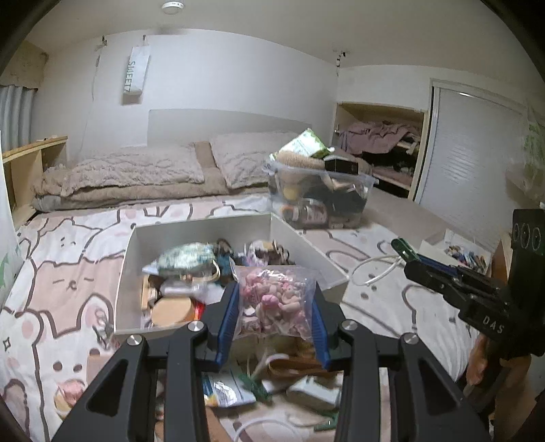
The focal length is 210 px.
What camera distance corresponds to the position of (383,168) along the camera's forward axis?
1.335 meters

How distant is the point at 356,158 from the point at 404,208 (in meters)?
0.551

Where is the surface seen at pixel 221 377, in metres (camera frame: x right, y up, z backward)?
(-0.062, -0.183, -0.214)

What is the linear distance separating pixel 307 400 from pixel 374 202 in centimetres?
106.7

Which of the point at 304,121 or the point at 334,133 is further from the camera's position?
the point at 334,133

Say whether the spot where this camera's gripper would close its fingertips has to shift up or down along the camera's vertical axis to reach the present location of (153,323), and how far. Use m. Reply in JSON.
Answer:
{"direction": "down", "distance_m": 0.089}

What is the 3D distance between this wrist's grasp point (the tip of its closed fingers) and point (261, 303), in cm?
2.4

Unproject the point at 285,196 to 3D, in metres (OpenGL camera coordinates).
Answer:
(0.048, 0.121, -0.679)

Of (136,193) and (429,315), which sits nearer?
(429,315)

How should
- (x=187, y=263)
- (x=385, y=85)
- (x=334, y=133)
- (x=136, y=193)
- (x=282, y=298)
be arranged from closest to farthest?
(x=282, y=298) → (x=187, y=263) → (x=136, y=193) → (x=385, y=85) → (x=334, y=133)

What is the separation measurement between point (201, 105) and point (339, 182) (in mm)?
978

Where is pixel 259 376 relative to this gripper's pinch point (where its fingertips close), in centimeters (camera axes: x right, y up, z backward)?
(-1.3, -14.7, -8.9)

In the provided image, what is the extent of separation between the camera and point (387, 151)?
1.171 meters

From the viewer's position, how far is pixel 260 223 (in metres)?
0.480

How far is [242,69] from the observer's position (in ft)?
3.365

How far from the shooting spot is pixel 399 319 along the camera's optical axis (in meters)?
0.341

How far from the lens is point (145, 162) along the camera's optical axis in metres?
0.777

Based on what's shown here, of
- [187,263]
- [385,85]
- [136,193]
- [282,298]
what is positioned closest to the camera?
[282,298]

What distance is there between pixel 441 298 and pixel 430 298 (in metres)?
0.043

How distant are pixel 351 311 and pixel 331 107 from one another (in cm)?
166.1

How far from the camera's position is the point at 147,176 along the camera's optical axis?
0.745 metres

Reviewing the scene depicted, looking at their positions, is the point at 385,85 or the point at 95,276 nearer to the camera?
the point at 95,276

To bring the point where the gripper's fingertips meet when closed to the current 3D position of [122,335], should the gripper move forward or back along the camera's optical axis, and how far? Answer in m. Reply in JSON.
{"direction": "forward", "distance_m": 0.022}

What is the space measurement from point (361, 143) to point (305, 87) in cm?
60.2

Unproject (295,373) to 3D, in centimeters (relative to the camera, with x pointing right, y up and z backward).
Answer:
(2.9, -15.9, -19.7)

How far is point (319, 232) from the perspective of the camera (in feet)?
2.231

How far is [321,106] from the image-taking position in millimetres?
1419
